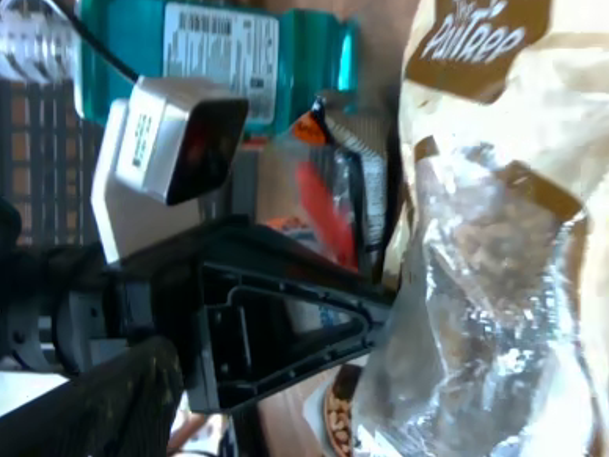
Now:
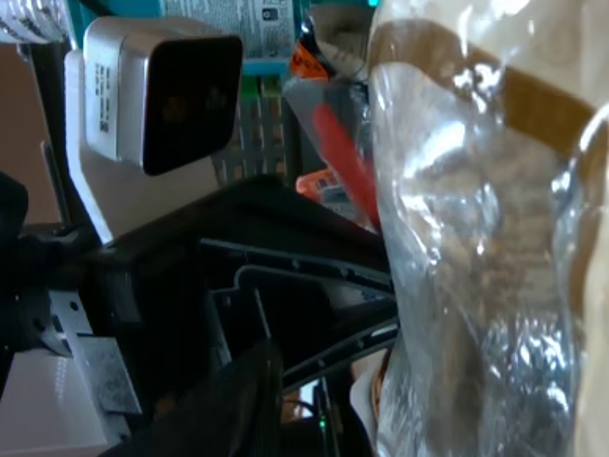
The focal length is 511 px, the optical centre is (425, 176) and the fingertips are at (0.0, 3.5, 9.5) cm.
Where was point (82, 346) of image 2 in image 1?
[92, 349]
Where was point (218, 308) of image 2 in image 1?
[209, 321]
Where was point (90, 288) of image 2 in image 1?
[110, 296]
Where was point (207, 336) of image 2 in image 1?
[197, 345]
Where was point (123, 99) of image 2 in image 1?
[159, 142]
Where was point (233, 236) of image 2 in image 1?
[230, 261]
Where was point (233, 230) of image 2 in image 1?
[229, 255]
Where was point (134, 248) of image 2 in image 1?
[149, 265]
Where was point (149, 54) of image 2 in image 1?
[190, 109]
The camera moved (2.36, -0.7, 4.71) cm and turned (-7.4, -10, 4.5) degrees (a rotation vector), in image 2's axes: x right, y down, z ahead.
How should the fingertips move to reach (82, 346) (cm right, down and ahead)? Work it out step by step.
Match in image 1: (92, 349)
Lens distortion: small
Without the rotation = (92, 349) rotated by (7.4, 10, -4.5) degrees = (226, 286)
Shift in x = 226 - 82 = 144 px
Pixels from centre = 226 - 425 = -199 px
Depth = (focal length · move right - pixels from centre · move ahead) / shift = (511 · 2.36 - (-199) · 4.71) / 144 = (1205.96 - (-937.29)) / 144 = 2143.25 / 144 = 14.9 cm
Right of the camera = (x - centre x) · depth / focal length = (82 - 425) · 14.9 / 511 = -10.0 cm
Down from the camera = (y - centre y) · depth / focal length = (346 - 176) · 14.9 / 511 = 5.0 cm
Offset = (right, down, depth) - fingertips = (-10.0, 5.0, 14.9) - (0.0, 3.5, 9.5) = (-10.0, 1.5, 5.4) cm
Would the fingertips close on that exact spot? no
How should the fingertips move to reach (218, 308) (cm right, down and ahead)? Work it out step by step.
Match in image 1: (209, 321)
Lens distortion: small
Without the rotation = (209, 321) rotated by (7.4, 10, -4.5) degrees = (321, 258)
Shift in x = 321 - 218 = 103 px
Pixels from centre = 321 - 425 = -104 px
Depth = (focal length · move right - pixels from centre · move ahead) / shift = (511 · 2.36 - (-104) · 4.71) / 103 = (1205.96 - (-489.84)) / 103 = 1695.8 / 103 = 16.5 cm
Right of the camera = (x - centre x) · depth / focal length = (218 - 425) · 16.5 / 511 = -6.7 cm
Down from the camera = (y - centre y) · depth / focal length = (308 - 176) · 16.5 / 511 = 4.3 cm
Offset = (right, down, depth) - fingertips = (-6.7, 4.3, 16.5) - (0.0, 3.5, 9.5) = (-6.7, 0.8, 7.0) cm
Would the fingertips close on that exact spot? no
